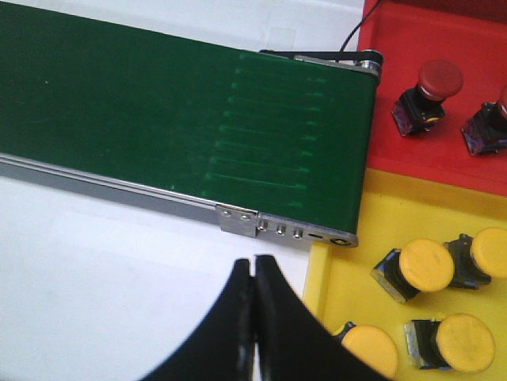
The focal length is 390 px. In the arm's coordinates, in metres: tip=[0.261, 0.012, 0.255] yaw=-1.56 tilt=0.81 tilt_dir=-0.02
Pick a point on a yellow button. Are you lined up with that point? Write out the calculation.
Yellow button: pixel (465, 341)
Where the gripper would land if lowered vertically: (252, 341)
Error right in the image: about 0.141 m
Error up in the image: about -0.007 m
Image right, in the arm's axes = (cos(yaw), sin(yaw)) = (cos(-1.56), sin(-1.56)) = (0.011, -1.000)
Image up, in the arm's axes = (-sin(yaw), cos(yaw)) = (1.000, 0.011)
Move = error right * image right + error up * image up = 0.141 * (0.011, -1.000) + (-0.007) * (1.000, 0.011) = (-0.005, -0.141) m
Goal = tip + move = (0.261, 0.012) + (-0.005, -0.141) = (0.256, -0.129) m
Length of the move = sqrt((-0.005)^2 + (-0.141)^2) = 0.141 m
Lined up (within 0.02 m)? 0.141 >= 0.02, so no
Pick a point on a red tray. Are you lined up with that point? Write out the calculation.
Red tray: pixel (413, 35)
Where the gripper would land if lowered vertically: (252, 341)
Error right in the image: about 0.188 m
Error up in the image: about 0.323 m
Image right, in the arm's axes = (cos(yaw), sin(yaw)) = (cos(-1.56), sin(-1.56)) = (0.011, -1.000)
Image up, in the arm's axes = (-sin(yaw), cos(yaw)) = (1.000, 0.011)
Move = error right * image right + error up * image up = 0.188 * (0.011, -1.000) + 0.323 * (1.000, 0.011) = (0.325, -0.184) m
Goal = tip + move = (0.261, 0.012) + (0.325, -0.184) = (0.586, -0.172) m
Length of the move = sqrt(0.325^2 + (-0.184)^2) = 0.373 m
Lined up (within 0.02 m)? 0.373 >= 0.02, so no
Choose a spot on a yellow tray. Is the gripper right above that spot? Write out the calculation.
Yellow tray: pixel (404, 208)
Where the gripper would land if lowered vertically: (252, 341)
Error right in the image: about 0.146 m
Error up in the image: about 0.115 m
Image right, in the arm's axes = (cos(yaw), sin(yaw)) = (cos(-1.56), sin(-1.56)) = (0.011, -1.000)
Image up, in the arm's axes = (-sin(yaw), cos(yaw)) = (1.000, 0.011)
Move = error right * image right + error up * image up = 0.146 * (0.011, -1.000) + 0.115 * (1.000, 0.011) = (0.117, -0.145) m
Goal = tip + move = (0.261, 0.012) + (0.117, -0.145) = (0.378, -0.133) m
Length of the move = sqrt(0.117^2 + (-0.145)^2) = 0.186 m
Lined up (within 0.02 m)? 0.186 >= 0.02, so no
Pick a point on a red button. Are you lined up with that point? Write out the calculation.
Red button: pixel (440, 78)
Where the gripper would land if lowered vertically: (252, 341)
Error right in the image: about 0.164 m
Error up in the image: about 0.202 m
Image right, in the arm's axes = (cos(yaw), sin(yaw)) = (cos(-1.56), sin(-1.56)) = (0.011, -1.000)
Image up, in the arm's axes = (-sin(yaw), cos(yaw)) = (1.000, 0.011)
Move = error right * image right + error up * image up = 0.164 * (0.011, -1.000) + 0.202 * (1.000, 0.011) = (0.204, -0.162) m
Goal = tip + move = (0.261, 0.012) + (0.204, -0.162) = (0.465, -0.150) m
Length of the move = sqrt(0.204^2 + (-0.162)^2) = 0.260 m
Lined up (within 0.02 m)? 0.260 >= 0.02, so no
